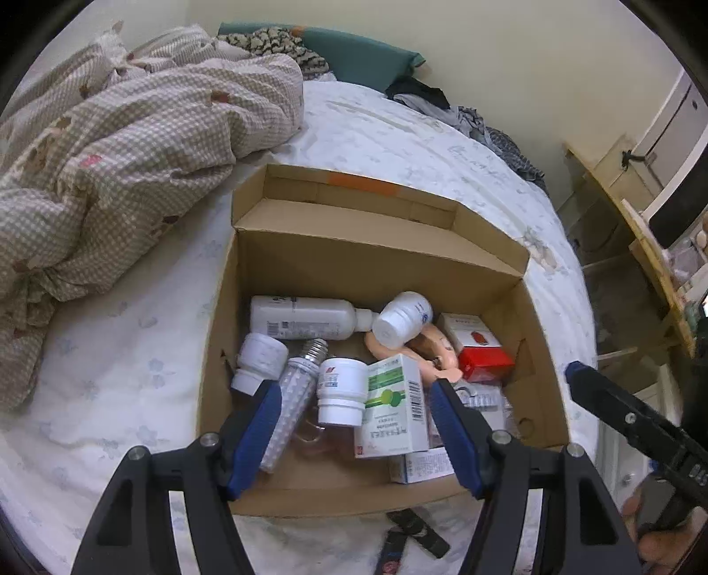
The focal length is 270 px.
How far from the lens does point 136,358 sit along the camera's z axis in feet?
0.641

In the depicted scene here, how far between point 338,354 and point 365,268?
8.8 centimetres

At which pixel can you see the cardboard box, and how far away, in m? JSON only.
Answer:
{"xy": [447, 261], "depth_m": 0.228}

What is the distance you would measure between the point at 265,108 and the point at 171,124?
158mm

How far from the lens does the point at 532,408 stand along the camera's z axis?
0.721 feet

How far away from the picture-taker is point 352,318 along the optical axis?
0.248 meters

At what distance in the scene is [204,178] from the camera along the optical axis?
229mm

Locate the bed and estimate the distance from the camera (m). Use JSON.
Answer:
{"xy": [398, 137], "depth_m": 0.560}

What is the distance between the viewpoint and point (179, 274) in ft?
0.827

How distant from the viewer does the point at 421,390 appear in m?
0.205

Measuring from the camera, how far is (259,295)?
237 mm

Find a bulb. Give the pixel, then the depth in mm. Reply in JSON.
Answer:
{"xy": [291, 398], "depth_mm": 203}

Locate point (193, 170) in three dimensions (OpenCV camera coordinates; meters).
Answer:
(-0.158, -0.138, 0.205)

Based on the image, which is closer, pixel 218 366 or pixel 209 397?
pixel 209 397

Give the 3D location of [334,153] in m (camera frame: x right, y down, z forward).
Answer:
(-0.038, -0.286, 0.435)

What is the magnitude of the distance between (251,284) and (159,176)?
135mm

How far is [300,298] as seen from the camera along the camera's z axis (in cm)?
24.4

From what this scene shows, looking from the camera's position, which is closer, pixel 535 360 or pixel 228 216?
pixel 535 360

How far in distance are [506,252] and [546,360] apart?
136mm

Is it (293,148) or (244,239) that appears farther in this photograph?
(293,148)
